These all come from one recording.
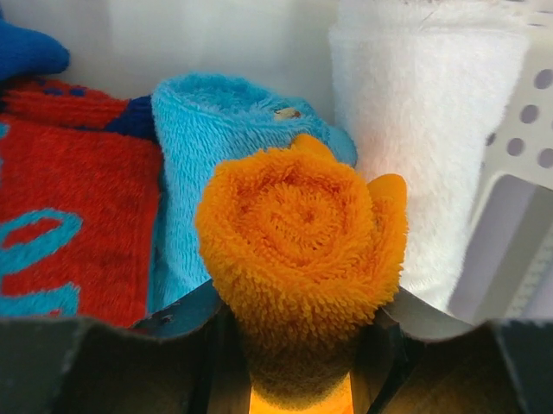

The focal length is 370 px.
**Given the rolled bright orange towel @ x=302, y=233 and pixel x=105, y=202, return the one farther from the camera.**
pixel x=105, y=202

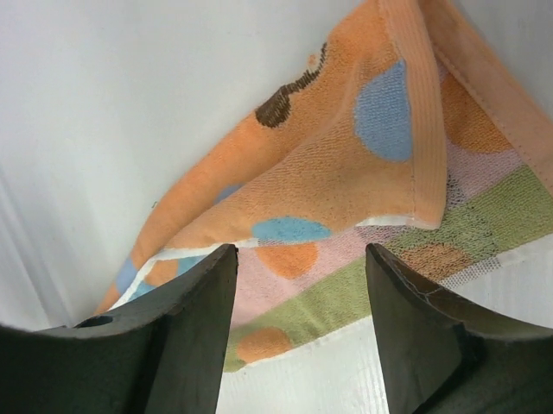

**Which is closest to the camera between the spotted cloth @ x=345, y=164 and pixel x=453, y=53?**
pixel x=453, y=53

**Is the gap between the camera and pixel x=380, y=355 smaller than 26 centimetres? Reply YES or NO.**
YES

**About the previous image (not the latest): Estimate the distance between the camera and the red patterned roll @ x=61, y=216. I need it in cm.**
11.7

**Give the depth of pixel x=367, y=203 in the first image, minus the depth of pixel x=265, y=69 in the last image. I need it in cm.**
-10.5

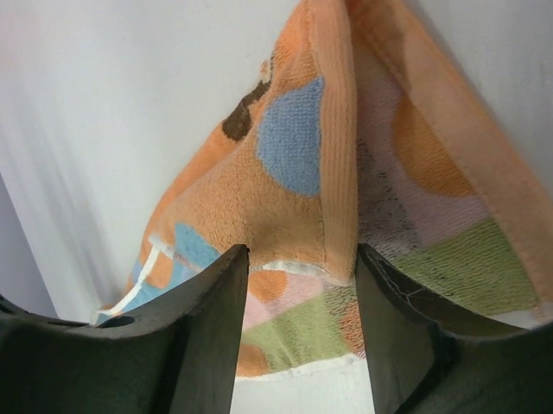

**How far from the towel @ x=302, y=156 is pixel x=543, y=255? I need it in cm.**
8.7

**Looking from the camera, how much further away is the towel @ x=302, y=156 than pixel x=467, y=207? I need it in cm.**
2.2

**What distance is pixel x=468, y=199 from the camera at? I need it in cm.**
12.0

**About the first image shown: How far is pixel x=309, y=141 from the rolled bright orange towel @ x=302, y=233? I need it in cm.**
3.7

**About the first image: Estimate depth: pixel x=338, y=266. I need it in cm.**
8.8

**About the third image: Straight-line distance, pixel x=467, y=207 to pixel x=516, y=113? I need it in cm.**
3.3

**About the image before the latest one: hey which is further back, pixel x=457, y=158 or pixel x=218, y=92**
pixel x=218, y=92

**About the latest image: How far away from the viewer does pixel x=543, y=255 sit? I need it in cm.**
10.9

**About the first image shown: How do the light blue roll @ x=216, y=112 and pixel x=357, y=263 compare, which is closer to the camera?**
pixel x=357, y=263

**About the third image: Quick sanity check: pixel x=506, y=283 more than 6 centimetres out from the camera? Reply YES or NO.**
YES

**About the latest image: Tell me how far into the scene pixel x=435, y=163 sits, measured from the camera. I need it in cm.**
12.3

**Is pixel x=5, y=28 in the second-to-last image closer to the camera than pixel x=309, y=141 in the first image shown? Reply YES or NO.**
NO

